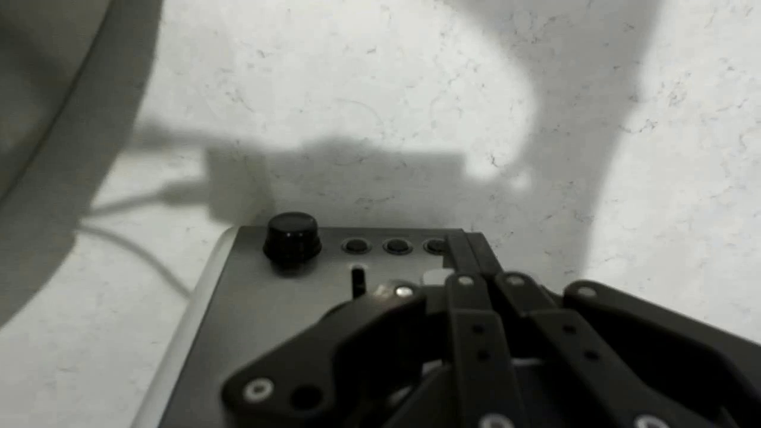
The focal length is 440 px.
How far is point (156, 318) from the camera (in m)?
0.30
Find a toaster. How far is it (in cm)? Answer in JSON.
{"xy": [255, 308], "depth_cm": 18.7}
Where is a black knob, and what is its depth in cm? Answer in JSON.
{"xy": [291, 237], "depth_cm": 21.2}
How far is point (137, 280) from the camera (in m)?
0.28
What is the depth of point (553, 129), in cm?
26.4
